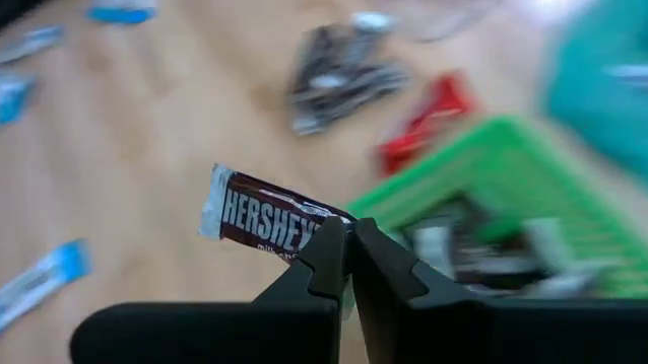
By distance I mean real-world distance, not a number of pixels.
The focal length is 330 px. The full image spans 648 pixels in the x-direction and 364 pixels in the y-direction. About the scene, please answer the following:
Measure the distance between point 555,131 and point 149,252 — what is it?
315mm

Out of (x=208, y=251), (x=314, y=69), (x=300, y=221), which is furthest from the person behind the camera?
(x=314, y=69)

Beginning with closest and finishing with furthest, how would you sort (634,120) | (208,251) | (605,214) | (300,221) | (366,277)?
(366,277), (300,221), (605,214), (634,120), (208,251)

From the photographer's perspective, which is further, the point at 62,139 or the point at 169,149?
the point at 62,139

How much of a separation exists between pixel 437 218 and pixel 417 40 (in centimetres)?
16.2

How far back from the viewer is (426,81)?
0.870 feet

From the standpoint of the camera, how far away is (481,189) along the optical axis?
0.214 meters

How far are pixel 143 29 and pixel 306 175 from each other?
11.06 inches

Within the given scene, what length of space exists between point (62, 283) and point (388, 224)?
10.30 inches

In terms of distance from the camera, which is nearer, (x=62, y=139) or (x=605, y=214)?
(x=605, y=214)

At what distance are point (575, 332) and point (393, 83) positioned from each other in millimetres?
242

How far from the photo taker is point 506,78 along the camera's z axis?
0.823ft

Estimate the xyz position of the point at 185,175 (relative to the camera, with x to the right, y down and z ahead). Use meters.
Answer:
(-0.119, -0.005, 0.283)

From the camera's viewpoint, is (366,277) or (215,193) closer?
(366,277)

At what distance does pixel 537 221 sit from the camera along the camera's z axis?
186 mm

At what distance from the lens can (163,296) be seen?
0.246 metres

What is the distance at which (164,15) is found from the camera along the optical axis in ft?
1.230

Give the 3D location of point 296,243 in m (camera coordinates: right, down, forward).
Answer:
(-0.010, 0.022, 0.117)

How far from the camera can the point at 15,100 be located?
369 millimetres

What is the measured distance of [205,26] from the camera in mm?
351

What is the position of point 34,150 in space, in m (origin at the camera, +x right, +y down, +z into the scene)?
(-0.299, -0.032, 0.338)

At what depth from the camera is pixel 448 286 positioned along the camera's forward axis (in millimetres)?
64

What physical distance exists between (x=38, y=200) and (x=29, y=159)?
0.181ft
